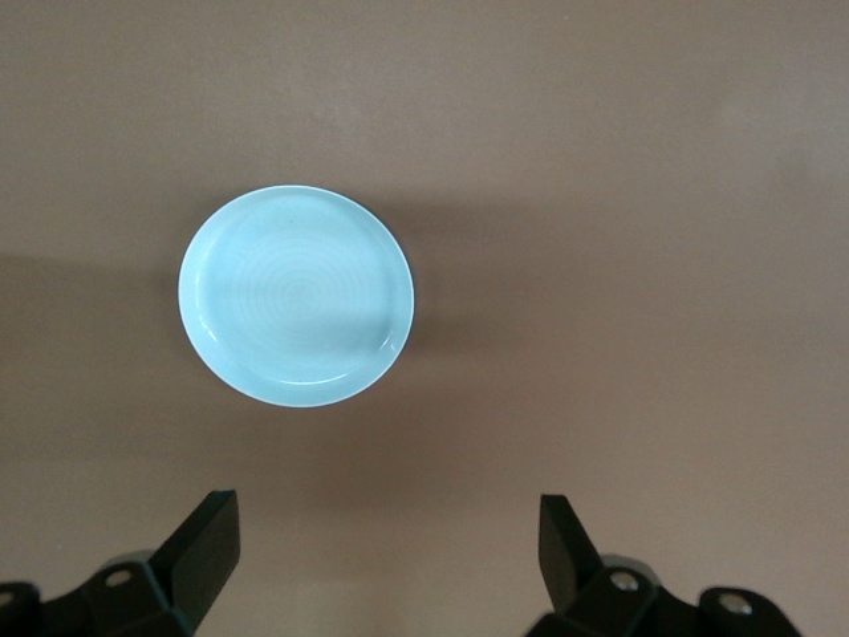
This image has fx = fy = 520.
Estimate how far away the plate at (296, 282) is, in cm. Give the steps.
Real size ≈ 18.6 cm
Edges: (179, 296), (413, 296)
Apparent size = 413 − 179 = 234 px
Depth = focal length × real size ÷ apparent size = 520 × 18.6 ÷ 234 = 41.3 cm
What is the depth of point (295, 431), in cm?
46.7
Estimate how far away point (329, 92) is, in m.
0.38
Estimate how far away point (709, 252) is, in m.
0.46
